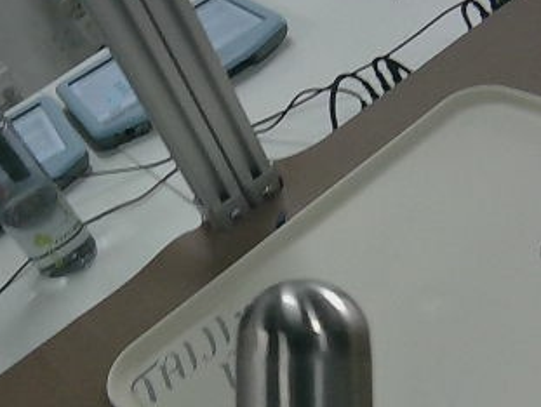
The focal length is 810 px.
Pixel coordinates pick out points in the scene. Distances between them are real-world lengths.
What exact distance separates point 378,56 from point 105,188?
33.9 cm

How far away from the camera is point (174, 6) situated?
1.929 ft

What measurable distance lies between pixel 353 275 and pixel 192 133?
0.168m

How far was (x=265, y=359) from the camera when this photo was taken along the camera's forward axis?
10.8cm

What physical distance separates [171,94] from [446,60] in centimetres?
30.3

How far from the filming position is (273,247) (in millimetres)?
639

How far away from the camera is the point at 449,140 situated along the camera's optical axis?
2.267ft

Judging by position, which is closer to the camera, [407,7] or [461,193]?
[461,193]

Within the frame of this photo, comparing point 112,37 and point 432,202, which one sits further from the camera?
point 432,202

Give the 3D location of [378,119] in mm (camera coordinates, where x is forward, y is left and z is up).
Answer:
(743, -98, 77)

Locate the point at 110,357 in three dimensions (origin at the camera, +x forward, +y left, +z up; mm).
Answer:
(616, 123, -118)

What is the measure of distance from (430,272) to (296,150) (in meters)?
0.288

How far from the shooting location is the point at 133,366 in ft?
1.934

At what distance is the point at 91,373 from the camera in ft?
1.999

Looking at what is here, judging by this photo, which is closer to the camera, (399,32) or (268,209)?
(268,209)

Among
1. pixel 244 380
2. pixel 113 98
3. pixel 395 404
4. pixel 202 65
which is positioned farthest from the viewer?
pixel 113 98

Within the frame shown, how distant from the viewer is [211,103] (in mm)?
631

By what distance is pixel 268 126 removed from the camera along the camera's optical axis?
2.894ft

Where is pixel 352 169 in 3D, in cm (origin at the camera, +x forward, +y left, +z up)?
(69.4, -7.0, 2.9)

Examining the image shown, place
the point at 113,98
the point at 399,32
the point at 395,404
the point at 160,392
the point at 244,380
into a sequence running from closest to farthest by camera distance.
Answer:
the point at 244,380 < the point at 395,404 < the point at 160,392 < the point at 399,32 < the point at 113,98

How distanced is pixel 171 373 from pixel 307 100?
415 millimetres

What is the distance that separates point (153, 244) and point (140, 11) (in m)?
0.266

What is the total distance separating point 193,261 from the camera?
0.671 metres
